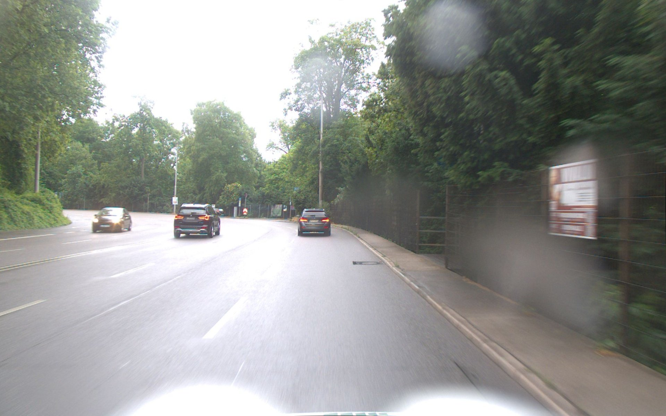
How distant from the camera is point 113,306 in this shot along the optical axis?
333 inches

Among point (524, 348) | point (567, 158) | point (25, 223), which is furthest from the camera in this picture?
point (25, 223)

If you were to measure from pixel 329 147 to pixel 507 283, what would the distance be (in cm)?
4339

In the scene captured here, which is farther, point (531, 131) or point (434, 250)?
point (434, 250)

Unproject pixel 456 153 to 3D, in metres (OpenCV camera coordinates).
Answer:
(2.53, -1.04, 11.99)

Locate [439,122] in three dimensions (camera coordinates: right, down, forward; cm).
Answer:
(205, -160, 1137)

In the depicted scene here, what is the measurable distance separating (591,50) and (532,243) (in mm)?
2760

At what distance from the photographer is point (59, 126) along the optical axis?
5309 centimetres

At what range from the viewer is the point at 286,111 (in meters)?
62.0

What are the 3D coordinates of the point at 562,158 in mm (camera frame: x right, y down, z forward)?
(3218, -631, 8061)

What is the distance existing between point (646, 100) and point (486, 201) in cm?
380

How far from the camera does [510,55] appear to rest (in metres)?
8.68

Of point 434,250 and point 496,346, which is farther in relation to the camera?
point 434,250

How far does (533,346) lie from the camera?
5.79 m

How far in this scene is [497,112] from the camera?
854 cm

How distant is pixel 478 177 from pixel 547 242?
209cm

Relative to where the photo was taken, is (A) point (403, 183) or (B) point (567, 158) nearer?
(B) point (567, 158)

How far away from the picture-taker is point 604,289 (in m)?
6.34

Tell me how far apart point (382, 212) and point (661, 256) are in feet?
70.4

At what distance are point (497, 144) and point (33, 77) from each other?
1499 inches

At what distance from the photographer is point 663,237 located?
6.25 metres

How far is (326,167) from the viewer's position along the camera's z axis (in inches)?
2083

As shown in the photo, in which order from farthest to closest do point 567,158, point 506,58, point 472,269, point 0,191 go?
point 0,191 → point 472,269 → point 506,58 → point 567,158
